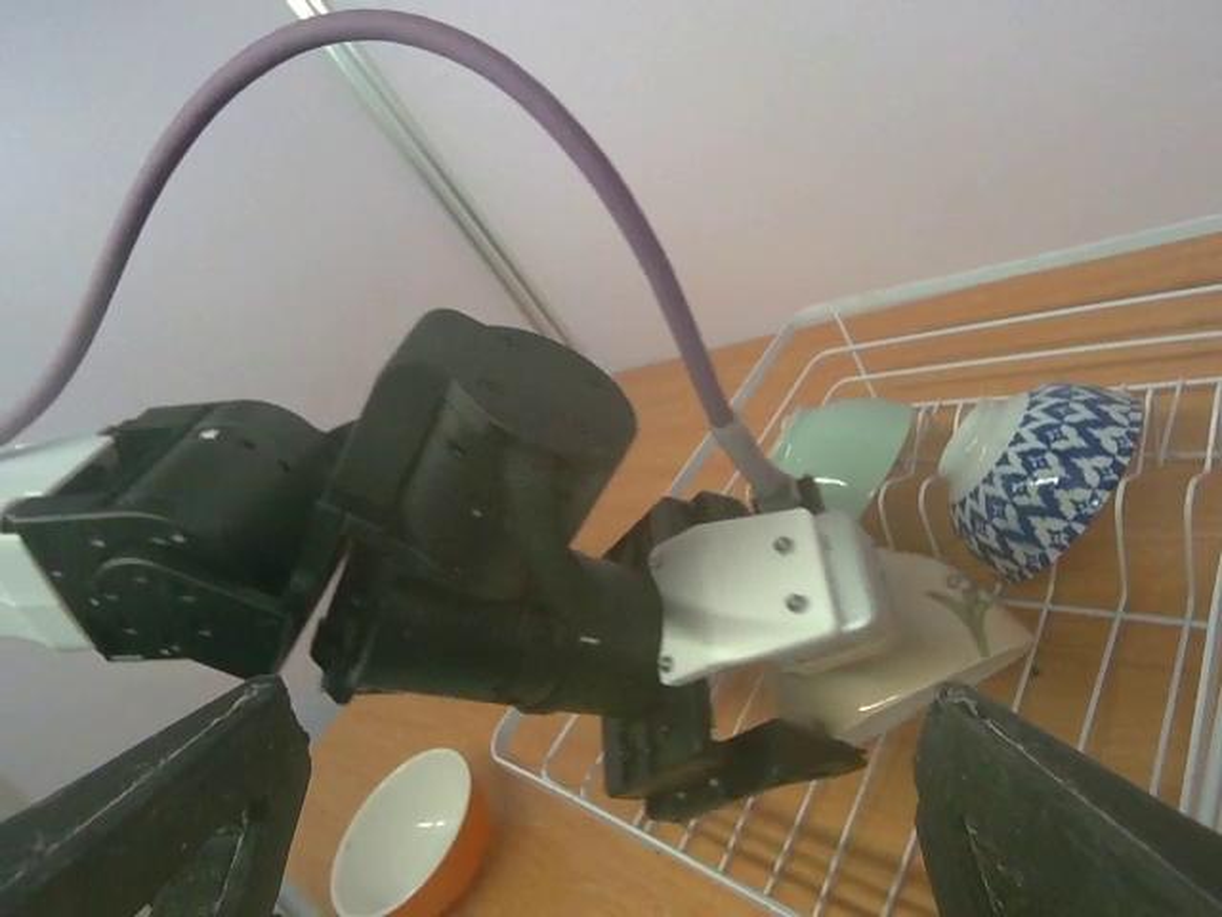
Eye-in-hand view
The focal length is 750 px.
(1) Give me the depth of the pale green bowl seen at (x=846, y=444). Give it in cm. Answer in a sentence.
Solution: As far as I can tell, the pale green bowl seen at (x=846, y=444) is 44.6 cm from the camera.
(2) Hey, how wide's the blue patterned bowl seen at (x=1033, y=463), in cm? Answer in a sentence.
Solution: Width-wise, the blue patterned bowl seen at (x=1033, y=463) comes in at 8.3 cm.
